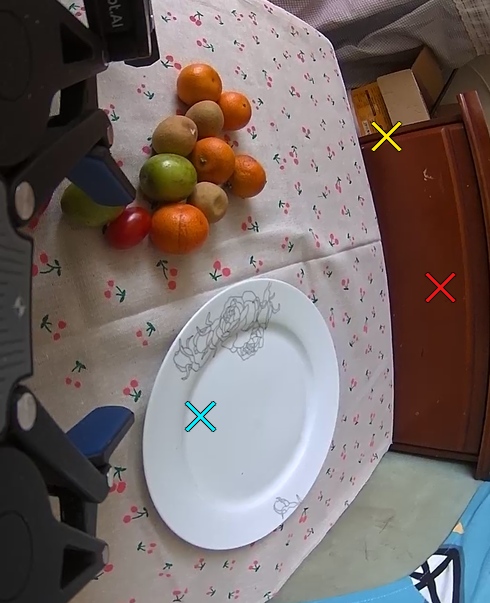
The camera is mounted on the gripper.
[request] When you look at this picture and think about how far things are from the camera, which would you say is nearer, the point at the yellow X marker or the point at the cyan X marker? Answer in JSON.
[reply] {"result": "point at the cyan X marker"}
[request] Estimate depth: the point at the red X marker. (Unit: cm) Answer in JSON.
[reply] {"result_cm": 39.7}
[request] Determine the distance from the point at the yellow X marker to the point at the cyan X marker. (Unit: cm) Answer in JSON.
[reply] {"result_cm": 41.9}
